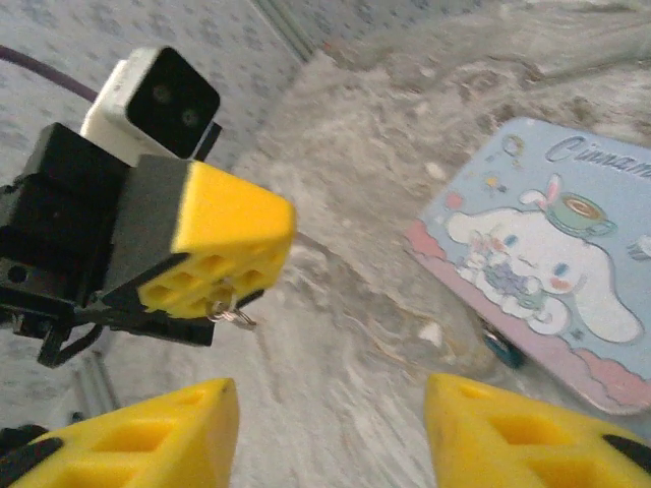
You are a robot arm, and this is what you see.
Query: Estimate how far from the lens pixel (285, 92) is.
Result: Its depth is about 84.8 centimetres.
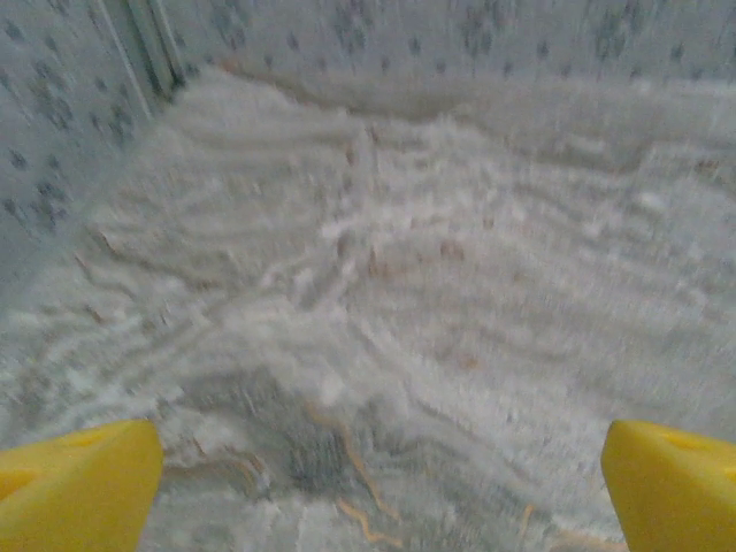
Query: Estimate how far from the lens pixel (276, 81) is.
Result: Its depth is about 41.1 centimetres.
